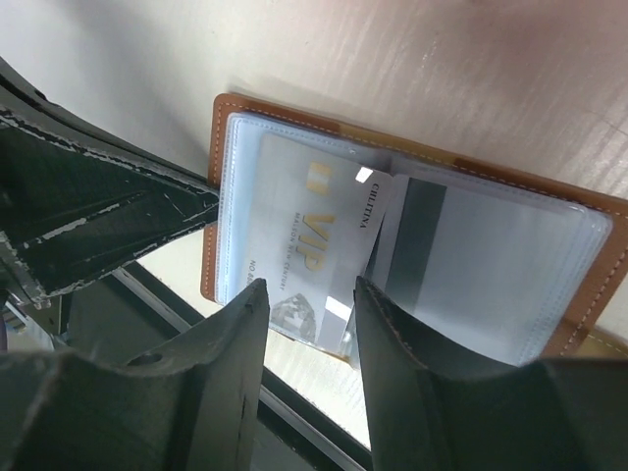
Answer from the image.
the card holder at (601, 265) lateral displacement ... Right 8.9 cm.
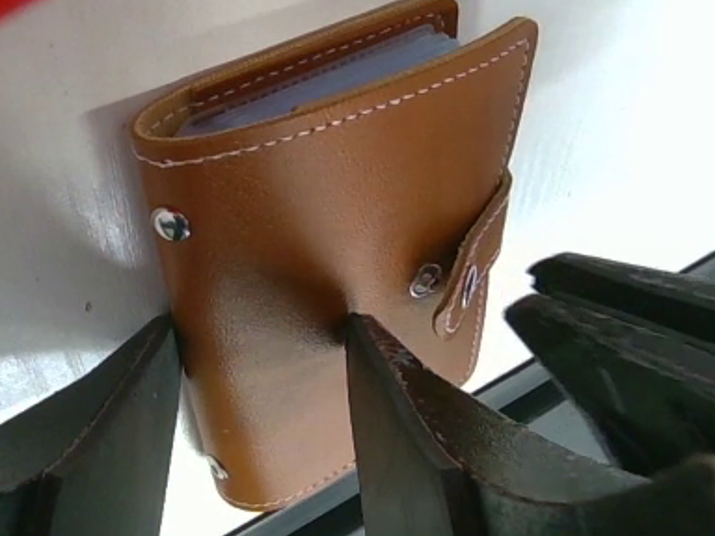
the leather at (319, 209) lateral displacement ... Right 1.1 cm.
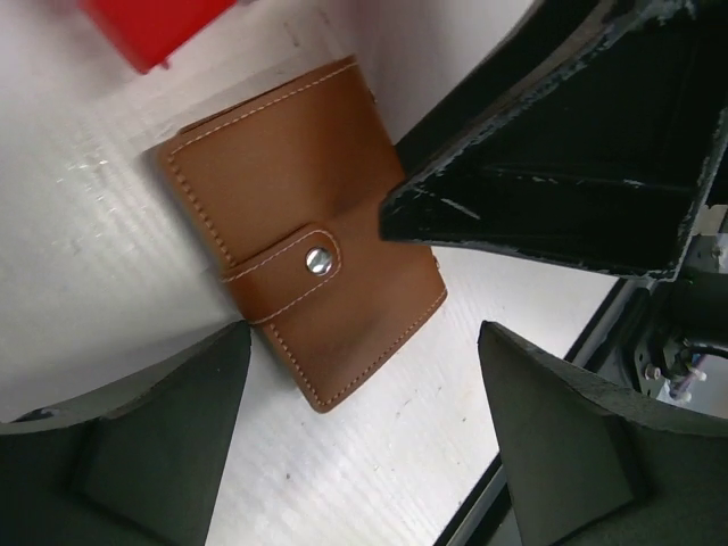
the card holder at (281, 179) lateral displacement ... Left 2.4 cm.
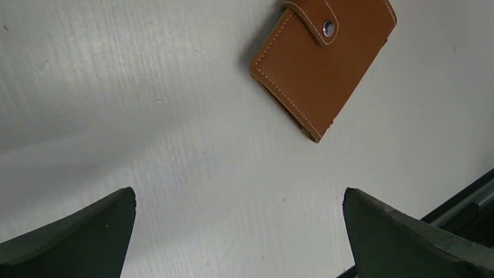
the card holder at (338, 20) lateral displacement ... Right 6.2 cm.
